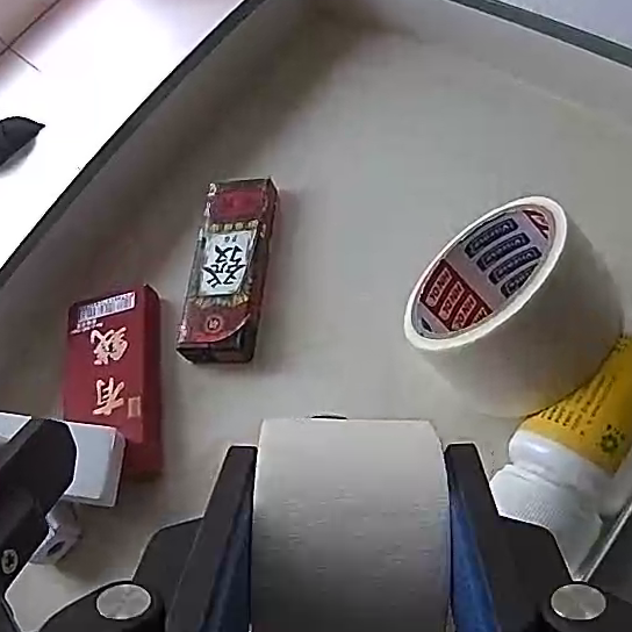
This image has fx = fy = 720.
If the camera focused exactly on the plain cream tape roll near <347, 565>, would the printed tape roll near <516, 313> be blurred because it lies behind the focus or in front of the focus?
behind the focus
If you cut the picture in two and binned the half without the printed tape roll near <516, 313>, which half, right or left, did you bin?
left
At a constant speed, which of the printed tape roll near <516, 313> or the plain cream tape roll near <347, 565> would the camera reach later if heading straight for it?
the printed tape roll
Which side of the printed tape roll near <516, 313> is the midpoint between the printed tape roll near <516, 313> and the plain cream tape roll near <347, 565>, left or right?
left
